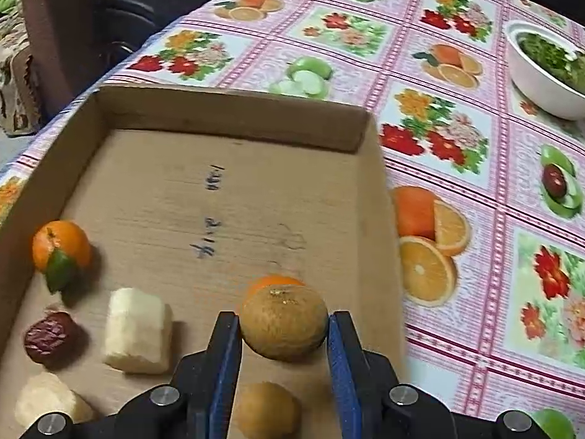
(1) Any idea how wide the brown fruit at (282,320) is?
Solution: About 2.8 centimetres.
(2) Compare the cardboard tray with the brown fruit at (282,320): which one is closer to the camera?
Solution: The brown fruit.
